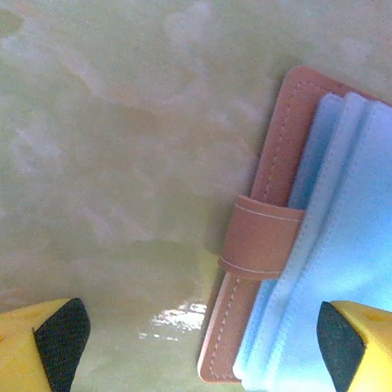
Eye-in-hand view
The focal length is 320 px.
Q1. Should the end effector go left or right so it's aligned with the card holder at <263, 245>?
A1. right

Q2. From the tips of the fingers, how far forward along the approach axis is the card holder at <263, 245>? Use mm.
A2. 5

